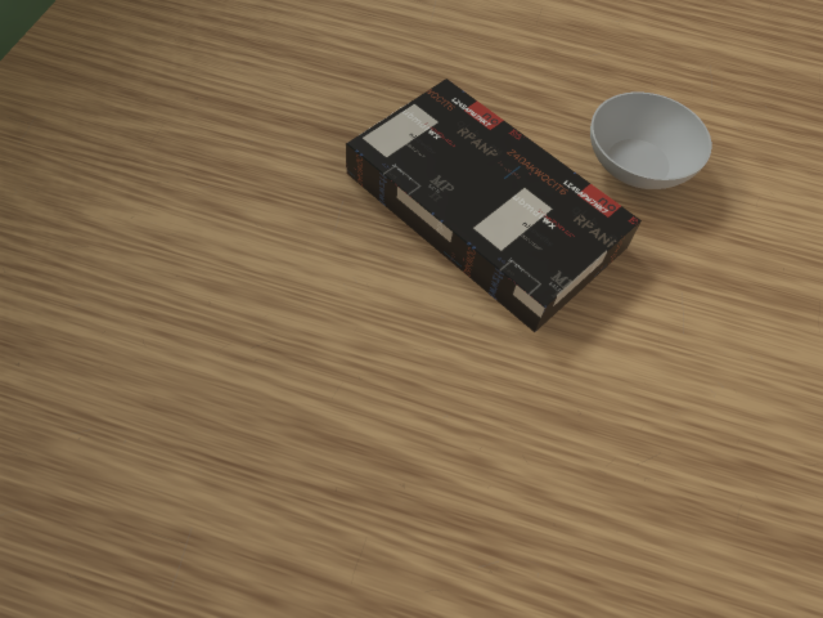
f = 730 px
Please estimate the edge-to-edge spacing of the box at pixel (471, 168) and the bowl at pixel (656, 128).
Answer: 25 millimetres
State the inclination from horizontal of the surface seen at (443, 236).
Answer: 90°
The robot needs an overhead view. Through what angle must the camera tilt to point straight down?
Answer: 32°
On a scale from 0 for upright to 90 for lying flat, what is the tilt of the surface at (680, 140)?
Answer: 40°
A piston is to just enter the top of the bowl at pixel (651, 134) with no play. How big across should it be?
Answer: 86 millimetres
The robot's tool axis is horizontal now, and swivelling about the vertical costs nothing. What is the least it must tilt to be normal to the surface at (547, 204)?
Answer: 90°
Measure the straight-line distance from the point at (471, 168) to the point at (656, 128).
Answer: 166 millimetres
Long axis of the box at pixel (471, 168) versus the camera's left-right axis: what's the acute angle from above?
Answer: 46°
